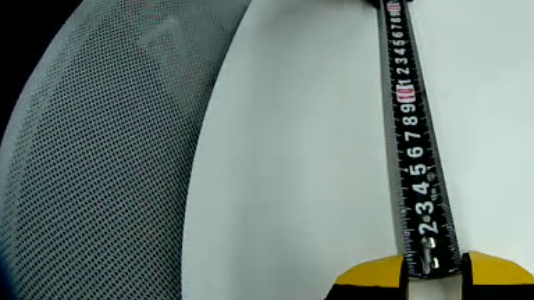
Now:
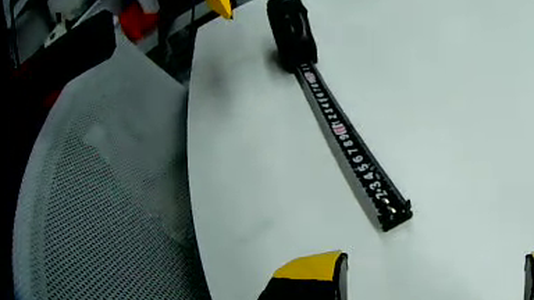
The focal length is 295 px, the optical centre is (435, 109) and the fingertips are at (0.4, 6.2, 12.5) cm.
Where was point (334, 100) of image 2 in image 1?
[415, 54]
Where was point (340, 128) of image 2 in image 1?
[407, 92]
